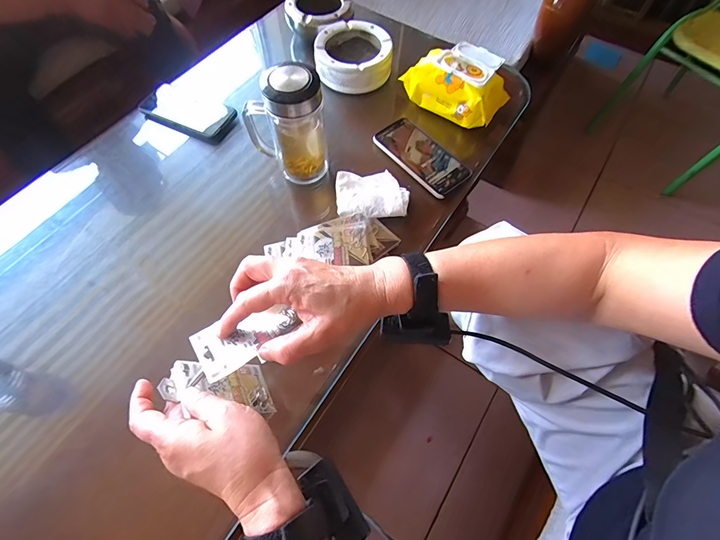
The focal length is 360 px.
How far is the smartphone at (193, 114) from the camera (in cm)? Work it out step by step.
Edge pixels: (147, 98), (229, 128)
Actual size across the line of sight ≈ 15.3 cm
Size in the image = √((229 - 147)² + (128 - 98)²) = 87 px
Distance from the camera = focal length · actual size / size in the image = 360 · 15.3 / 87 = 63.3 cm
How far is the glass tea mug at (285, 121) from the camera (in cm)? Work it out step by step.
Edge pixels: (287, 61), (298, 184)
Actual size across the line of sight ≈ 17.8 cm
Size in the image = √((298 - 287)² + (184 - 61)²) = 123 px
Distance from the camera = focal length · actual size / size in the image = 360 · 17.8 / 123 = 52.1 cm
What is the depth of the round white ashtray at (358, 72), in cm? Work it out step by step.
Edge pixels: (314, 57), (392, 57)
Actual size across the line of sight ≈ 14.8 cm
Size in the image = 392 - 314 = 78 px
Distance from the camera = focal length · actual size / size in the image = 360 · 14.8 / 78 = 68.3 cm
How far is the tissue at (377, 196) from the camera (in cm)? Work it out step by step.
Edge pixels: (336, 195), (410, 193)
Actual size across the line of sight ≈ 11.2 cm
Size in the image = √((410 - 336)² + (195 - 193)²) = 74 px
Distance from the camera = focal length · actual size / size in the image = 360 · 11.2 / 74 = 54.5 cm
